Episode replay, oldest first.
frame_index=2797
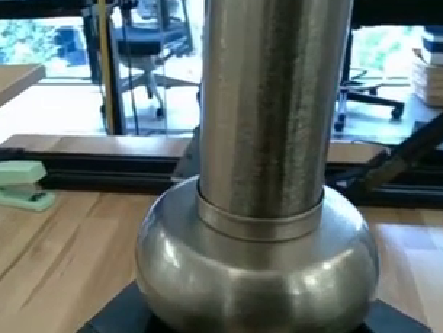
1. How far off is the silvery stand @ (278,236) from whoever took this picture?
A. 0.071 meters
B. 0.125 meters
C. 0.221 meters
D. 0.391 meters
A.
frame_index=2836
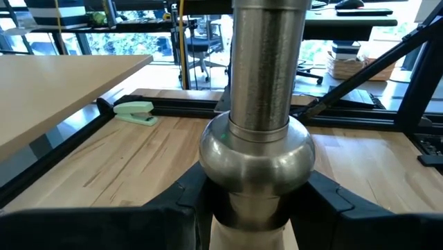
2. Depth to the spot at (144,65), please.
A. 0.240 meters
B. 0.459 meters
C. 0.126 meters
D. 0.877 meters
D.
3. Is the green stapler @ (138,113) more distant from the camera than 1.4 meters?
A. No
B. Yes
A.
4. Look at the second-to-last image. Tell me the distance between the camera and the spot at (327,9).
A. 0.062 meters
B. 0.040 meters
A.
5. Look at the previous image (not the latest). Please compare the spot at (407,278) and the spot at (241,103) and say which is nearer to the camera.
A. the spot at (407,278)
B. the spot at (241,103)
B.
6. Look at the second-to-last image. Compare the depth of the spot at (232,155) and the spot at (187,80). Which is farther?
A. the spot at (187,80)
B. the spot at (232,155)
A.
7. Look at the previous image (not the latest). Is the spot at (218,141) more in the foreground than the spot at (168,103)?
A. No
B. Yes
B.
